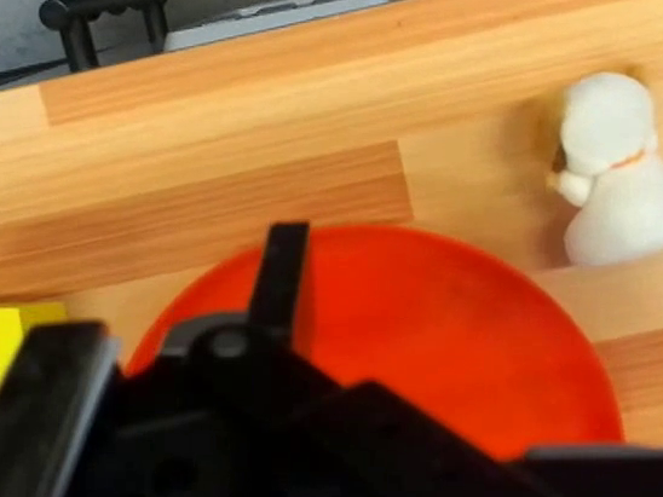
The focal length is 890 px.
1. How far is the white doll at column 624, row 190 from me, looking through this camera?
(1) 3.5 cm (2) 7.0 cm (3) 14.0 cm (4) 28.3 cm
4
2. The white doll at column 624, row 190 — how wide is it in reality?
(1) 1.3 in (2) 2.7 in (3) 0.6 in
1
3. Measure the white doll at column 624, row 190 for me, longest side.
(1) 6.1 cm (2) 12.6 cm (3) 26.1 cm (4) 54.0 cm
1
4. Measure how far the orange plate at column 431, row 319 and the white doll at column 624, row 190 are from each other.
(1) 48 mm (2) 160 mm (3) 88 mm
3
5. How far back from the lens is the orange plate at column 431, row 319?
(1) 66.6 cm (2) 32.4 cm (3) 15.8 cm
2
